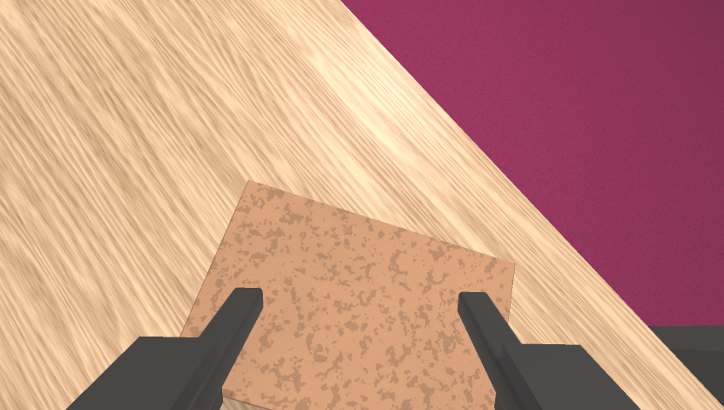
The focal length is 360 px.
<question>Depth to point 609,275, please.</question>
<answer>121.7 centimeters</answer>
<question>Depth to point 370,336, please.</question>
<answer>17.3 centimeters</answer>
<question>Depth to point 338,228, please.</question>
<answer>18.8 centimeters</answer>
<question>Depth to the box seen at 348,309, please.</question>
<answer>17.5 centimeters</answer>
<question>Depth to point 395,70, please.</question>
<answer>33.7 centimeters</answer>
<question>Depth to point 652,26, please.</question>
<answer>167.1 centimeters</answer>
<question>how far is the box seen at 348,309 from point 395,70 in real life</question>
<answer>24.4 centimeters</answer>
